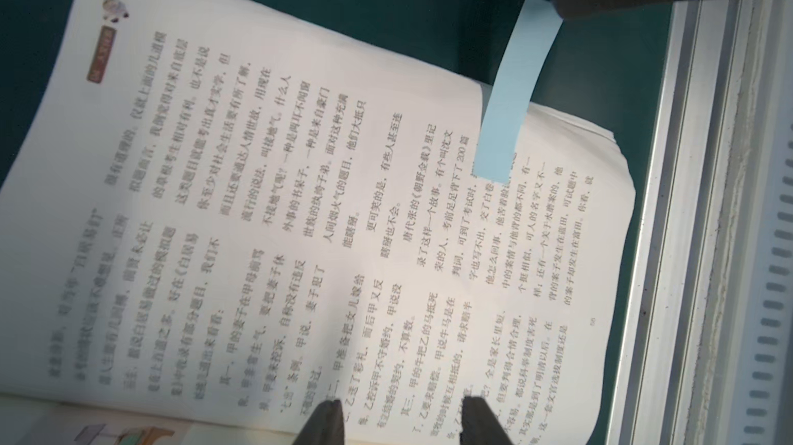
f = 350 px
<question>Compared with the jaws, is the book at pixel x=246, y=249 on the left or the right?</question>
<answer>left</answer>
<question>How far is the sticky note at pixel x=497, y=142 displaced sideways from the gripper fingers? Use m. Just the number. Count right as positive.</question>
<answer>0.044</answer>
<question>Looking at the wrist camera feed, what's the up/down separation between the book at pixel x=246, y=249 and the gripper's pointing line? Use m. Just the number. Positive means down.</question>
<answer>-0.004</answer>
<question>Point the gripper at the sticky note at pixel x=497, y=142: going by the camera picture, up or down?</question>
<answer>up</answer>
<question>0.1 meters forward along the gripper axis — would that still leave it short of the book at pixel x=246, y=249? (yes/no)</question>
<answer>No</answer>
